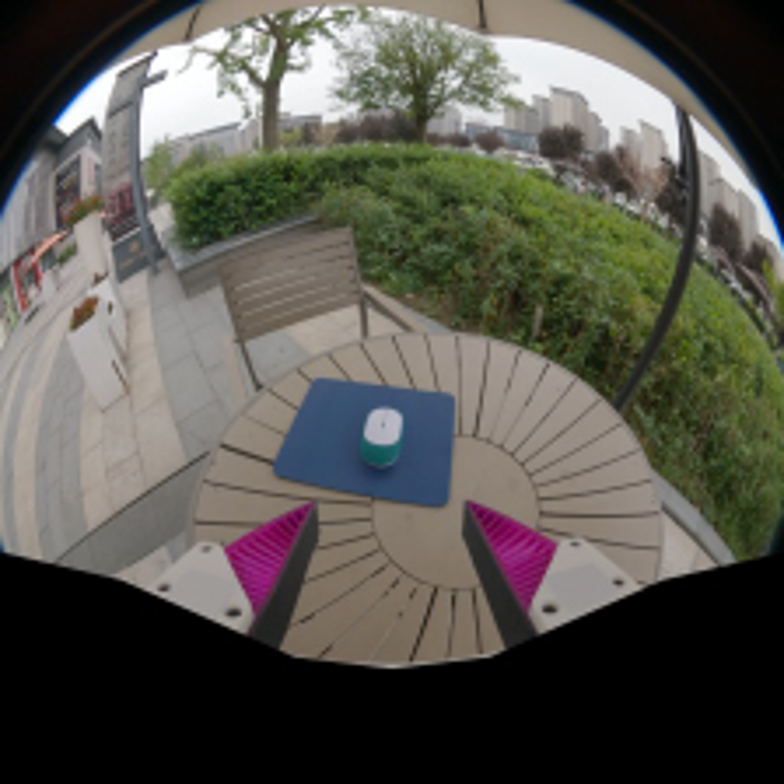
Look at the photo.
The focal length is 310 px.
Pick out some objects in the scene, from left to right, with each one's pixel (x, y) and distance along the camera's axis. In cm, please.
brown slatted chair: [288, 281]; 91.8 cm
blue mouse pad: [320, 446]; 45.3 cm
white and teal mouse: [383, 432]; 41.9 cm

